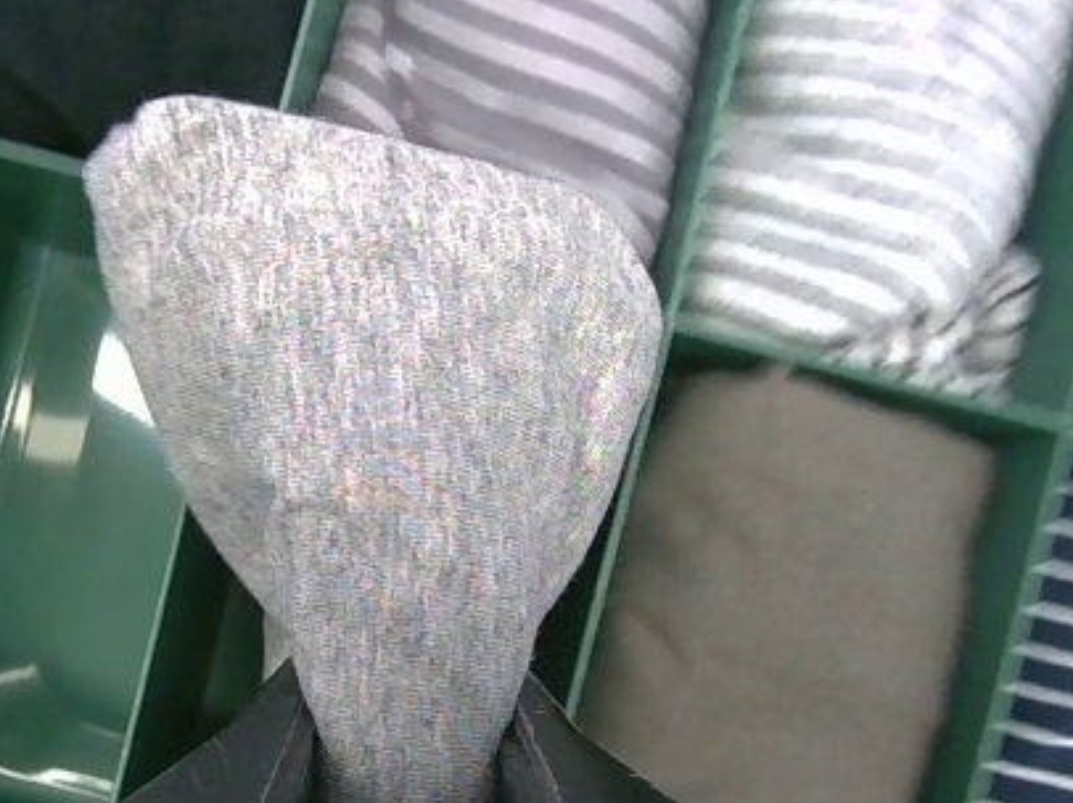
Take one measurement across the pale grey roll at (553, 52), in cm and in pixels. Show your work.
Physical size ≈ 5.1 cm
Edges: (345, 11), (687, 79)
Apparent size = √((687 - 345)² + (79 - 11)²) = 349 px
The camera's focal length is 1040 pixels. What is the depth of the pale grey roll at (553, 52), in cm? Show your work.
Depth = focal length × physical size / apparent size = 1040 × 5.1 / 349 = 15.2 cm
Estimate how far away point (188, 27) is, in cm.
14.3
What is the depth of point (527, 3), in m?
0.15
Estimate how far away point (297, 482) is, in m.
0.10
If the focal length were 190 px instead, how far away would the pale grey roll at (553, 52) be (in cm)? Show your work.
Depth = focal length × physical size / apparent size = 190 × 5.1 / 349 = 2.8 cm
